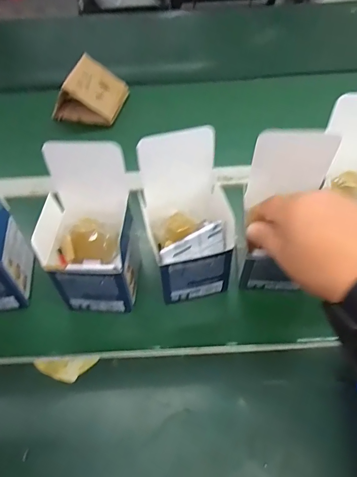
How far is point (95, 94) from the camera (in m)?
0.648
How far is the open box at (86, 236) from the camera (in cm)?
41.3
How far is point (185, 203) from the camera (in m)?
0.369
